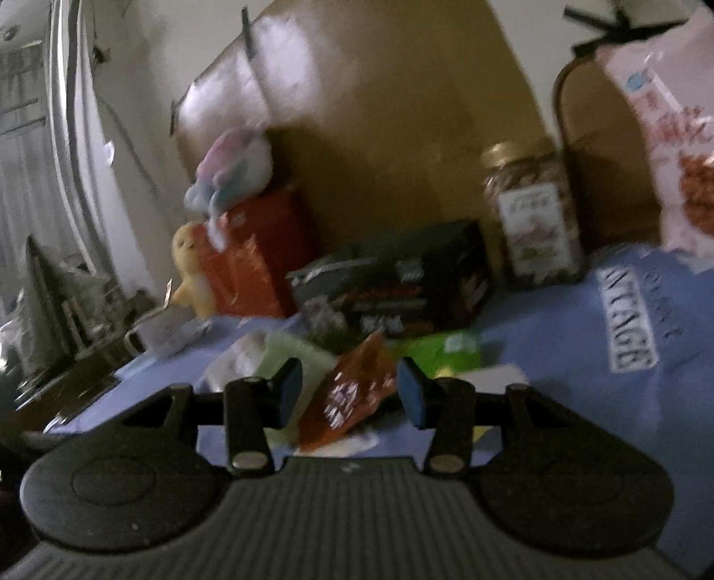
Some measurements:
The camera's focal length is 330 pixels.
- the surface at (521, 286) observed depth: 12.1in
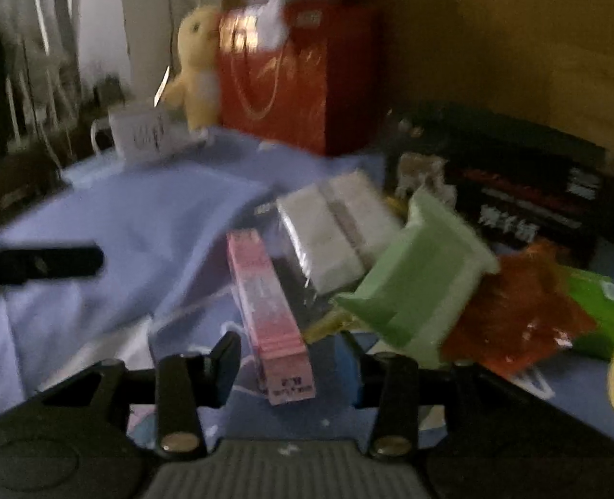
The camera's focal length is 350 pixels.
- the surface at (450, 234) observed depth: 6.9in
